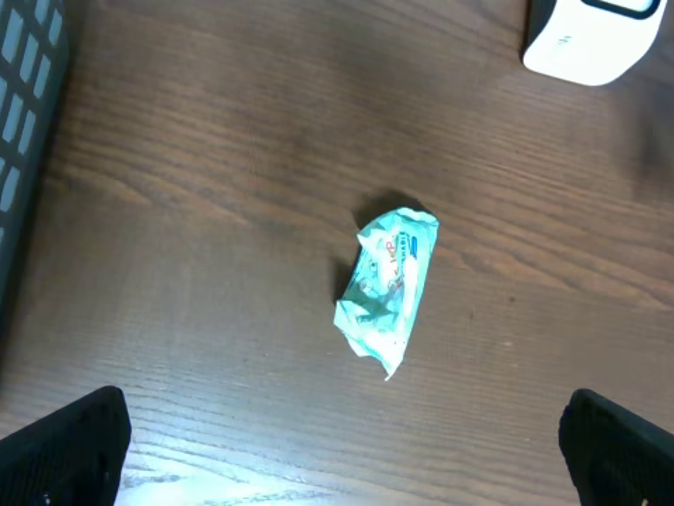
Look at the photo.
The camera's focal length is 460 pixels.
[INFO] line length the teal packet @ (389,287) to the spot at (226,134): 17 centimetres
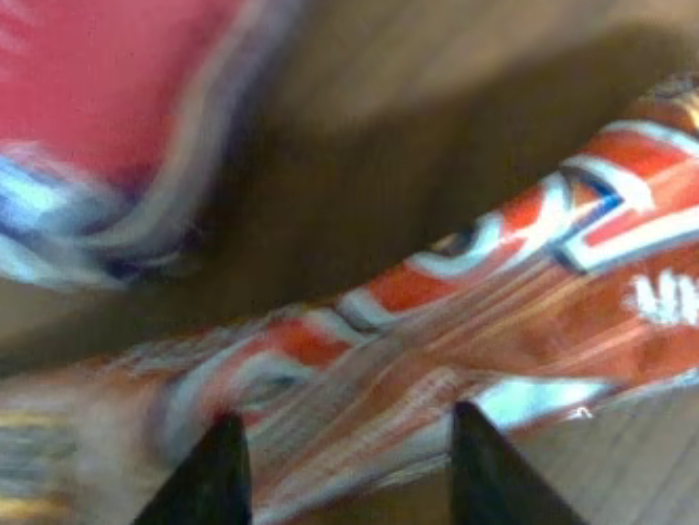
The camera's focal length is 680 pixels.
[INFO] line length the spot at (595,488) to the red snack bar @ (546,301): 4 centimetres
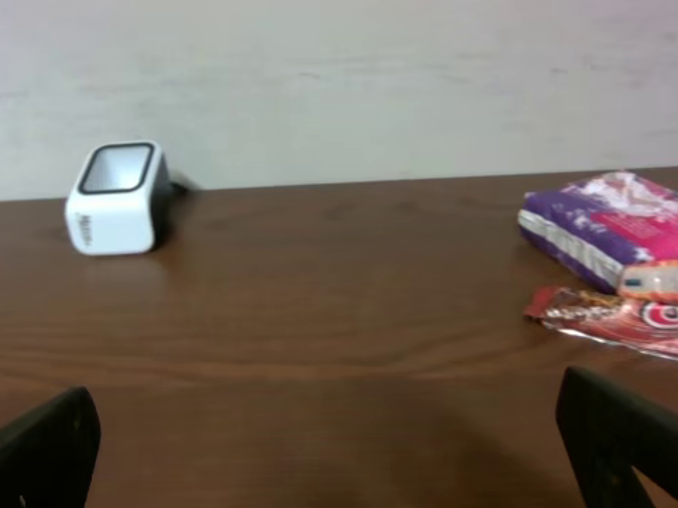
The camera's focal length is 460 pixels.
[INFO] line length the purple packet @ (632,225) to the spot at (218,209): 43 centimetres
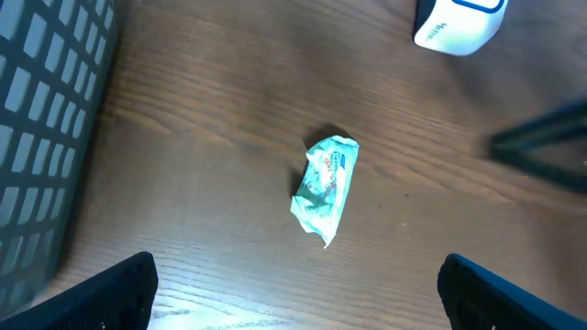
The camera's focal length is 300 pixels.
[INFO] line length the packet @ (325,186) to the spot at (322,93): 12 centimetres
